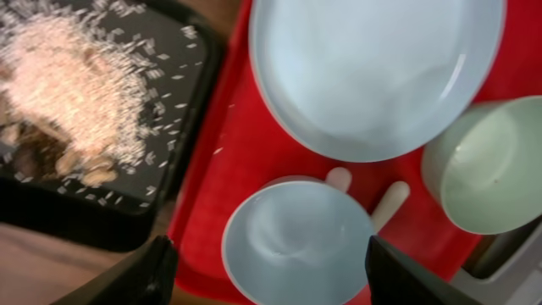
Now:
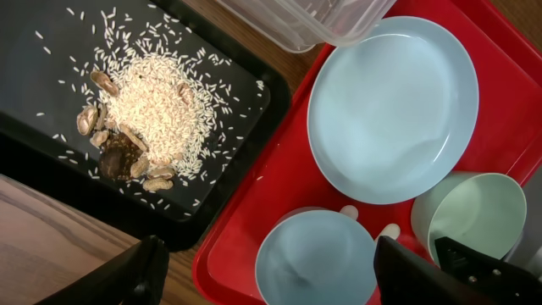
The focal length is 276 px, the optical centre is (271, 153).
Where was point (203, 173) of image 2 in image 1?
[148, 155]
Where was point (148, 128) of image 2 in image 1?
[60, 113]
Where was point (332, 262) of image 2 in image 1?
[327, 236]
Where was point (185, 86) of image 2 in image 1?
[91, 53]
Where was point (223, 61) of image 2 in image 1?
[134, 8]
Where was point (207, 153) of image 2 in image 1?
[146, 132]
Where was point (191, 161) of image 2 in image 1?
[129, 144]
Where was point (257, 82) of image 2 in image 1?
[183, 30]
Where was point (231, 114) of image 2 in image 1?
[161, 78]
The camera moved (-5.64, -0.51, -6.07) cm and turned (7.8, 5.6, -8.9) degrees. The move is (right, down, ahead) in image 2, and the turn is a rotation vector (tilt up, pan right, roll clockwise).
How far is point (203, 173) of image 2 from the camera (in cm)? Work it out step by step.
In image 1: (148, 155)
Lens distortion: small
Without the rotation = (148, 155) rotated by (-7.8, -5.6, 8.9) degrees = (112, 171)
Parallax in x = 112 − 203 = -91 px
Pixels from centre = 112 − 271 = -159 px
Depth = (focal length × move right − pixels from centre × move ahead) / parallax = (276 × (-5.64) − (-159) × (-6.07)) / (-91) = (-1556.64 − 965.13) / (-91) = -2521.77 / (-91) = 27.7 cm
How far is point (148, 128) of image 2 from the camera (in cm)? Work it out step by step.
In image 1: (60, 113)
Lens distortion: small
Without the rotation = (60, 113) rotated by (-7.8, -5.6, 8.9) degrees = (25, 113)
Parallax in x = 25 − 148 = -123 px
Pixels from centre = 25 − 271 = -246 px
Depth = (focal length × move right − pixels from centre × move ahead) / parallax = (276 × (-5.64) − (-246) × (-6.07)) / (-123) = (-1556.64 − 1493.22) / (-123) = -3049.86 / (-123) = 24.8 cm
